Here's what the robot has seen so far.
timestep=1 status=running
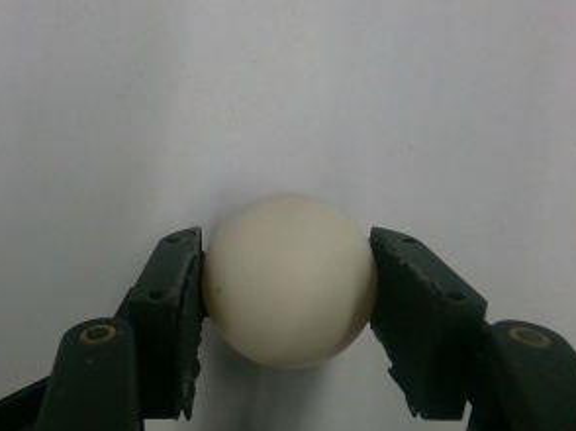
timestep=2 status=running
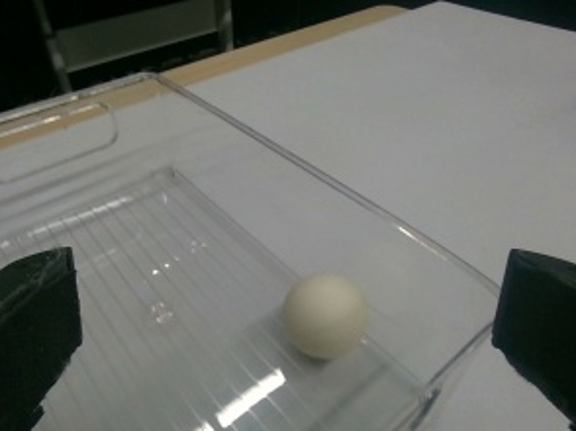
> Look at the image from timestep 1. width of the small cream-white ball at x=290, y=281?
Approximately 3.4 centimeters
